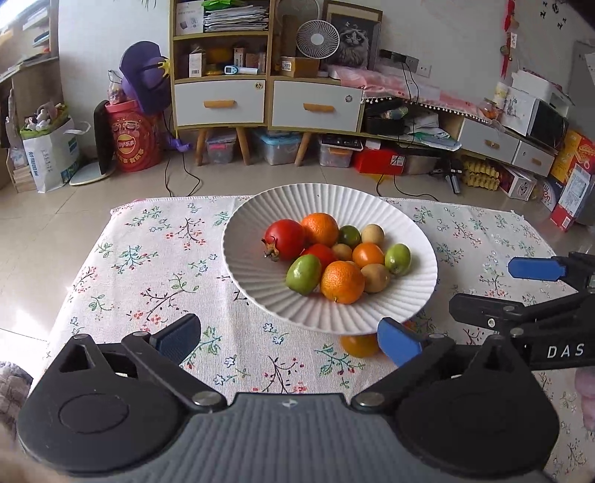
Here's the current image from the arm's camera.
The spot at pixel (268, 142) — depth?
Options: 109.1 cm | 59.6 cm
109.1 cm
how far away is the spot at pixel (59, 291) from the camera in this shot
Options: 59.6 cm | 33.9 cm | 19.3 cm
59.6 cm
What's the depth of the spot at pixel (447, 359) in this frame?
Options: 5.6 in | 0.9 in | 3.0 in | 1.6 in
3.0 in
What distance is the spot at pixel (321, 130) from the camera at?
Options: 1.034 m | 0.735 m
1.034 m
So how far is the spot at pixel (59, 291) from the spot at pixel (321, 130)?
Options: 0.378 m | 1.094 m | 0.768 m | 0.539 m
1.094 m
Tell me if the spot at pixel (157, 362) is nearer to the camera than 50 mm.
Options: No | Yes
No
